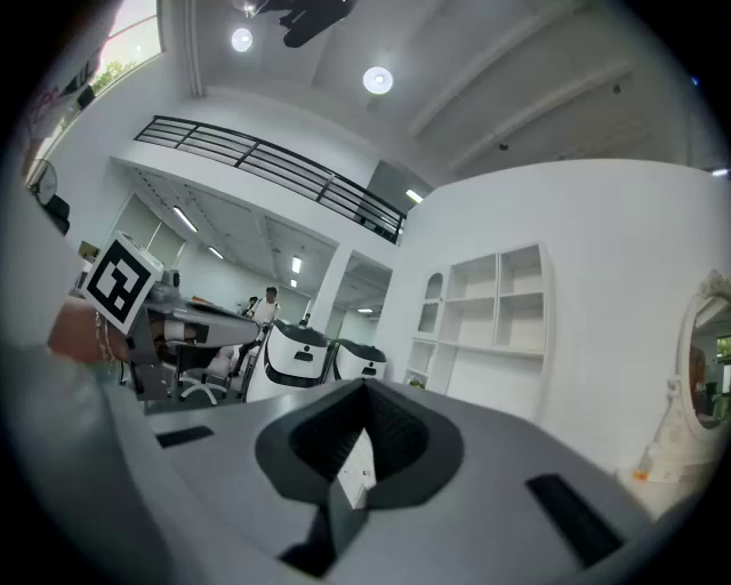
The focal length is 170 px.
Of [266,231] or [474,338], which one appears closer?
[474,338]

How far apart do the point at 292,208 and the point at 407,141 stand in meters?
3.119

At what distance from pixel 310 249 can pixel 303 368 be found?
268.6 centimetres

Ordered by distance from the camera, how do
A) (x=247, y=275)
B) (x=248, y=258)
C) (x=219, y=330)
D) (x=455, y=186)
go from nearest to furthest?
(x=219, y=330), (x=455, y=186), (x=248, y=258), (x=247, y=275)

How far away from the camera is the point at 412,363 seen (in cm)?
138.2

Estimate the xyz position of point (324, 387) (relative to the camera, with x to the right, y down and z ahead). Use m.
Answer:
(-0.025, 0.054, 0.091)

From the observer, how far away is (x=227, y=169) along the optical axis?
1779 millimetres

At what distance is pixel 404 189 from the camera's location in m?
4.154

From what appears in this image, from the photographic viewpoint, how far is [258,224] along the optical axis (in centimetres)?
255.5

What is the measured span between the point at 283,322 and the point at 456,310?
147.6cm

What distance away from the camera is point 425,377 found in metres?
1.275

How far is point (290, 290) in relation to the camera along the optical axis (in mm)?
6145

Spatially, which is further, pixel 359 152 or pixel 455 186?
pixel 359 152

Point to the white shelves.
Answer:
[491,303]

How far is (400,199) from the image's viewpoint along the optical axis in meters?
4.503

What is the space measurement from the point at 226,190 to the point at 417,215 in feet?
9.900

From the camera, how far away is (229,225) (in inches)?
126.71

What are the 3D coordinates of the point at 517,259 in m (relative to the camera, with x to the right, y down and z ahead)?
(1.017, -0.237, 0.940)
